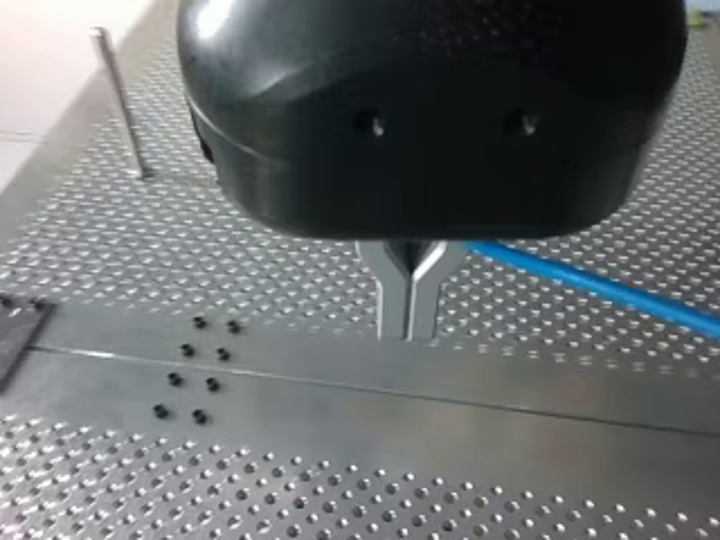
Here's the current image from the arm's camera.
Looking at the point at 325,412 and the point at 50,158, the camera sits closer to the point at 325,412.
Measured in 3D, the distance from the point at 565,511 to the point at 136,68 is 28.9 in.
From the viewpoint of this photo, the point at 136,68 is 34.7 in away.
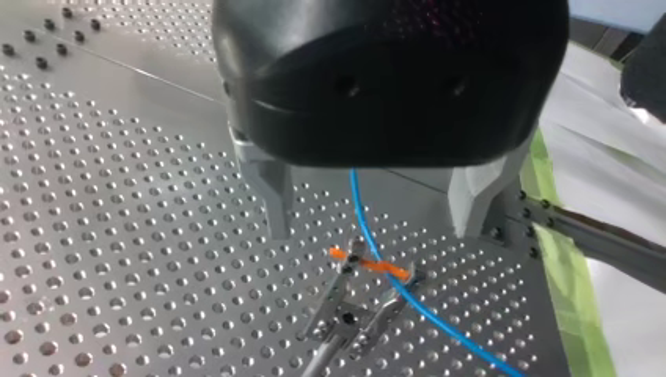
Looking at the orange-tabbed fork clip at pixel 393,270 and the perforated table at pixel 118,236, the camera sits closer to the orange-tabbed fork clip.
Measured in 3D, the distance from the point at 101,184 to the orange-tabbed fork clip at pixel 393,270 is 10.7 in.
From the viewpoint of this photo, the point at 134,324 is 11.8 in away.
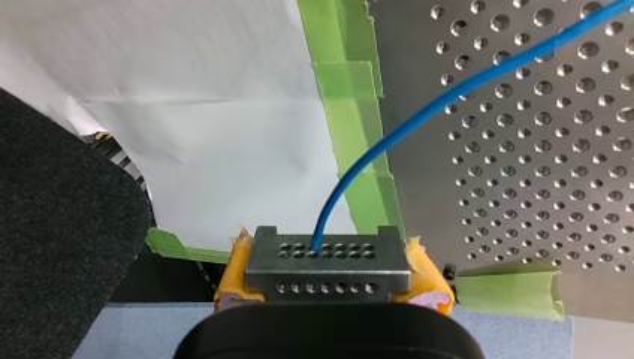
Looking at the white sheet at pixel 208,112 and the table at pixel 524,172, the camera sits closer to the table.
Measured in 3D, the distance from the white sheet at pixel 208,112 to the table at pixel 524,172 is 9.5 in.
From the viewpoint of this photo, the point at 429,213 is 13.6 in away.
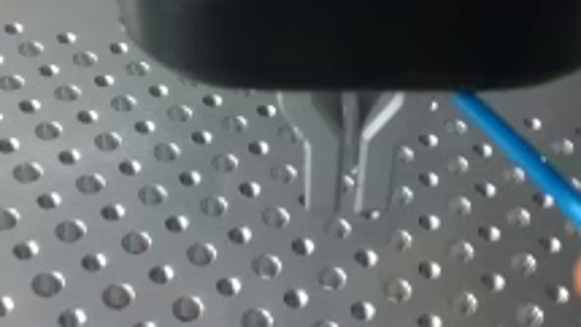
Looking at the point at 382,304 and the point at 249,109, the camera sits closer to the point at 382,304.
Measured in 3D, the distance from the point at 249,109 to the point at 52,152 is 2.8 in.
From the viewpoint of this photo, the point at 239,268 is 9.7 in away.
